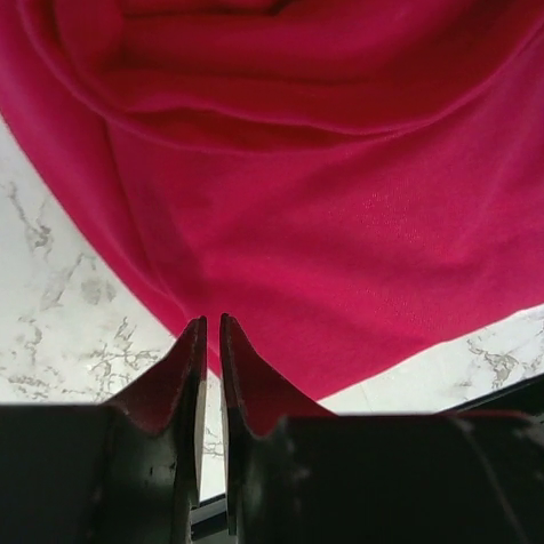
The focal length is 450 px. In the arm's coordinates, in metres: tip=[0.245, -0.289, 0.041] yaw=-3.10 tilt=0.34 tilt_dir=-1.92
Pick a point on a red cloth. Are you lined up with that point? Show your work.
Red cloth: at (338, 172)
Spot straight below the gripper: (205, 292)
Offset right in the image ≈ 0.044 m
Offset up in the image ≈ 0.044 m
Image right, in the arm's axes = (cos(yaw), sin(yaw)) = (cos(-3.10), sin(-3.10)) = (-0.999, -0.042)
Image up, in the arm's axes = (-sin(yaw), cos(yaw)) = (0.042, -0.999)
Move = offset right × image right + offset up × image up = 0.044 × (-0.999, -0.042) + 0.044 × (0.042, -0.999) = (-0.042, -0.046) m
Target = tip + move = (0.245, -0.289) + (-0.042, -0.046) = (0.203, -0.335) m
Distance to move = √((-0.042)² + (-0.046)²) = 0.062 m
Lined up (within 0.02 m)? 0.062 ≥ 0.02, so no
